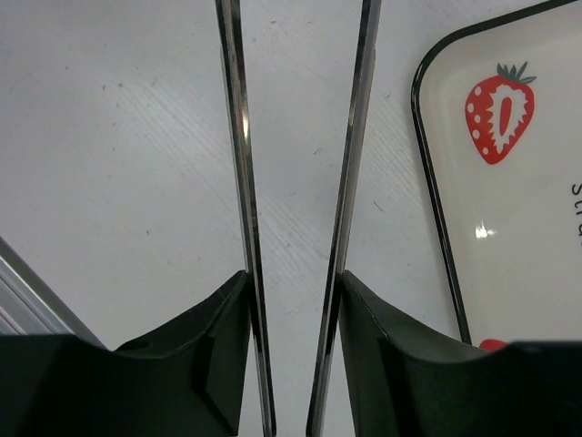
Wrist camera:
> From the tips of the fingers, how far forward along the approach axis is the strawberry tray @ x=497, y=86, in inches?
It's 5.9 inches.
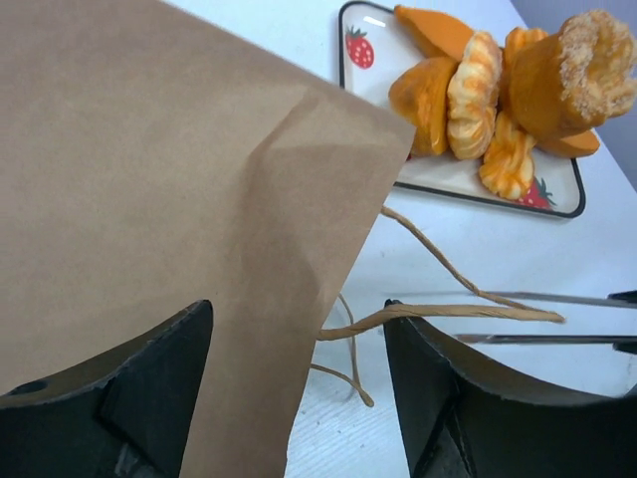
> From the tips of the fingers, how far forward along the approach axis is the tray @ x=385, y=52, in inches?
It's 17.0 inches.
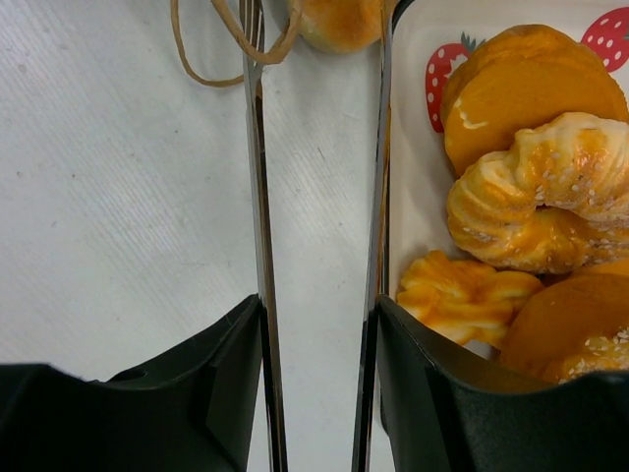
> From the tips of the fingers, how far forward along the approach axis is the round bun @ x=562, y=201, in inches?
It's 2.7 inches.
